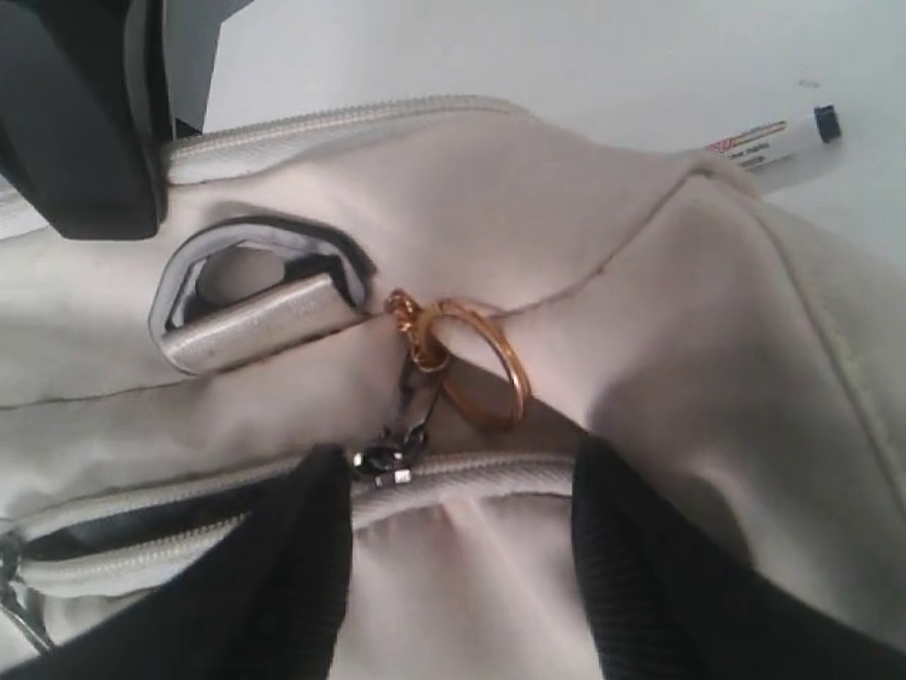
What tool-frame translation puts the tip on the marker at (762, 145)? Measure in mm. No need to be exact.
right by 117, up by 36, forward by 172

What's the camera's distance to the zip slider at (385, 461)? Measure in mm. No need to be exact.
136

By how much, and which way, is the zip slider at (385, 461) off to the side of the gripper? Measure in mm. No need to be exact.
left by 14

